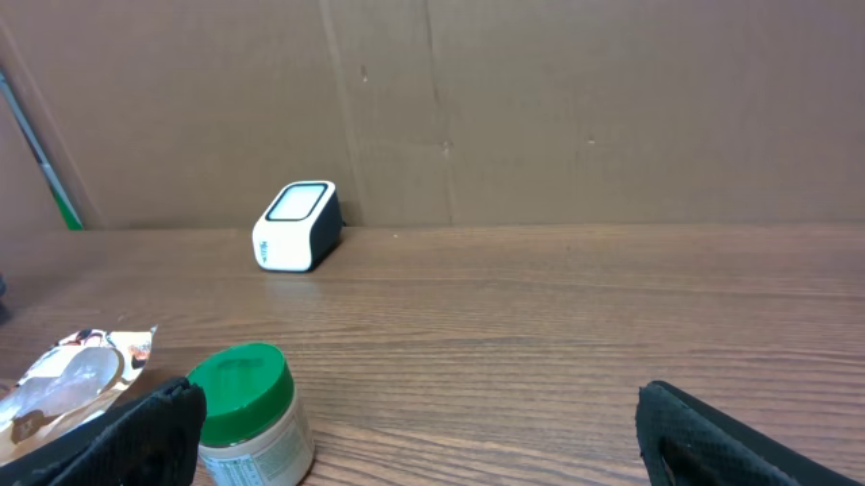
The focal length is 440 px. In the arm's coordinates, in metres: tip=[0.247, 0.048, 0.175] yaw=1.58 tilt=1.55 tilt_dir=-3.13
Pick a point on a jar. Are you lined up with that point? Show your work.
Jar: pixel (257, 447)
Going straight down, the gripper lands: below the picture
Offset right in the picture ≈ -0.121 m
Offset up in the picture ≈ 0.109 m
Picture right, in the arm's axes = (cos(yaw), sin(yaw)) = (cos(1.58), sin(1.58)) = (-0.009, 1.000)
Picture up, in the arm's axes = (-sin(yaw), cos(yaw)) = (-1.000, -0.009)
Move = offset right × picture right + offset up × picture up = -0.121 × (-0.009, 1.000) + 0.109 × (-1.000, -0.009) = (-0.108, -0.122) m
Goal = tip + move = (0.247, 0.048) + (-0.108, -0.122) = (0.139, -0.074) m
Distance to move = √((-0.108)² + (-0.122)²) = 0.163 m
Lined up (within 0.02 m)? 0.163 ≥ 0.02, so no
